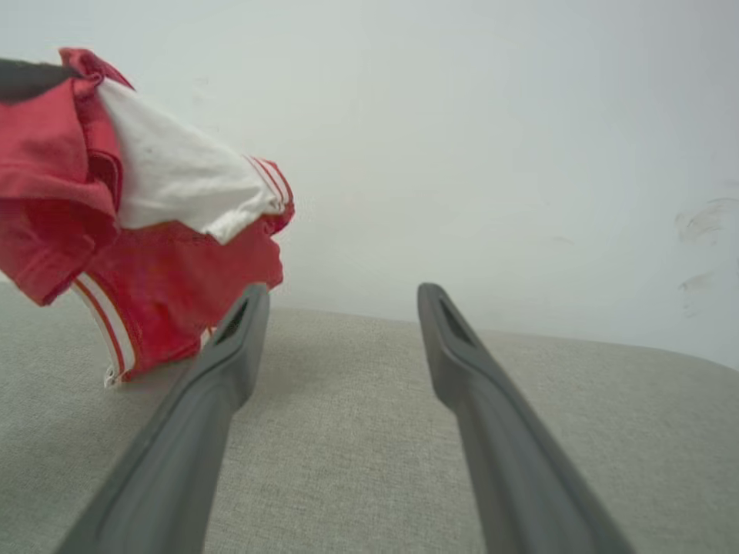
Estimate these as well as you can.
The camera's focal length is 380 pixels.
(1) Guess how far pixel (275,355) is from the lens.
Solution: 365 mm
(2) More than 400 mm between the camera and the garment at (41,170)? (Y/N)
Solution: N
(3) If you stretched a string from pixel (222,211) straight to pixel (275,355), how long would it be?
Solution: 189 mm
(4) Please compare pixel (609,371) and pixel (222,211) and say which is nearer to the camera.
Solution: pixel (222,211)
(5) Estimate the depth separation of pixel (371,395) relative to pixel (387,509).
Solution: 93 mm
